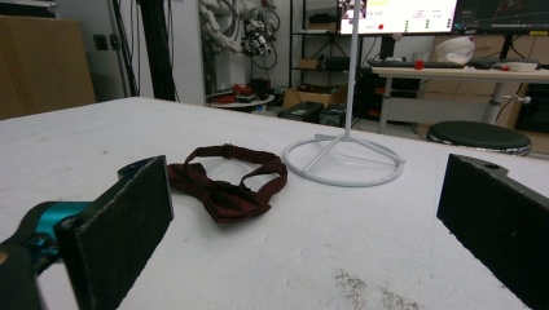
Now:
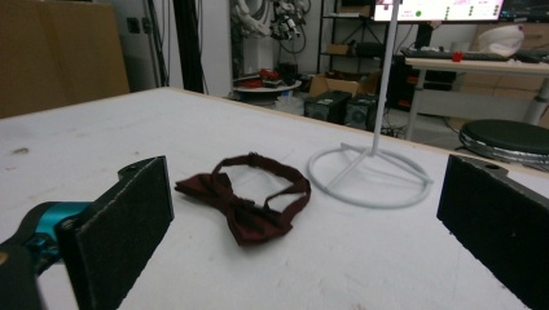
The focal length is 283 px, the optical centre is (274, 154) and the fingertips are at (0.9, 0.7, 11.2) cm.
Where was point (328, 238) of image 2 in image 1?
[306, 214]
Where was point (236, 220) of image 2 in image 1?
[212, 200]
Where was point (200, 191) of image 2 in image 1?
[173, 178]
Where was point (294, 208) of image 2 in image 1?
[271, 188]
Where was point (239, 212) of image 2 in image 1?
[215, 193]
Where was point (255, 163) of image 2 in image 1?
[230, 154]
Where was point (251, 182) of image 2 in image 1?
[227, 171]
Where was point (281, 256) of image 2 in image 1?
[260, 233]
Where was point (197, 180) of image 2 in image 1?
[170, 168]
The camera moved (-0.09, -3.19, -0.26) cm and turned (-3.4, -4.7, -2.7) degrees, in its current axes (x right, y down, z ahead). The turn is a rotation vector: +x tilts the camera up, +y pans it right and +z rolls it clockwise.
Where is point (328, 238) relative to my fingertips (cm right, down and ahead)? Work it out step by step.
Match in image 1: (306, 214)
Lens distortion: small
Without the rotation = (306, 214) rotated by (3.4, 4.7, 2.7) degrees = (327, 199)
Disparity in y = 199 - 238 = -39 px
Pixels from centre = 199 - 154 = 45 px
Depth = (focal length · move down - pixels from centre · move ahead) / disparity = (283 · (-3.19) - 45 · (-0.26)) / (-39) = (-902.77 - (-11.7)) / (-39) = -891.07 / (-39) = 22.8 cm
Right of the camera = (x - centre x) · depth / focal length = (328 - 274) · 22.8 / 283 = 4.4 cm
Down from the camera = (y - centre y) · depth / focal length = (238 - 154) · 22.8 / 283 = 6.8 cm
Offset = (right, down, depth) - fingertips = (4.4, 6.8, 22.8) - (0.9, 0.7, 11.2) = (3.5, 6.1, 11.6) cm
Would closing now pinch that exact spot? no
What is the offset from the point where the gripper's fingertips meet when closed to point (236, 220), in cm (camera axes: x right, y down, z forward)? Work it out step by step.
Match in image 1: (212, 200)
Lens distortion: small
Without the rotation = (212, 200) rotated by (3.4, 4.7, 2.7) degrees = (235, 180)
Disparity in y = 180 - 220 = -40 px
Pixels from centre = 180 - 154 = 26 px
Depth = (focal length · move down - pixels from centre · move ahead) / disparity = (283 · (-3.19) - 26 · (-0.26)) / (-40) = (-902.77 - (-6.76)) / (-40) = -896.01 / (-40) = 22.4 cm
Right of the camera = (x - centre x) · depth / focal length = (236 - 274) · 22.4 / 283 = -3.0 cm
Down from the camera = (y - centre y) · depth / focal length = (220 - 154) · 22.4 / 283 = 5.2 cm
Offset = (right, down, depth) - fingertips = (-3.0, 5.2, 22.4) - (0.9, 0.7, 11.2) = (-3.9, 4.5, 11.2) cm
Would closing now pinch that exact spot? no
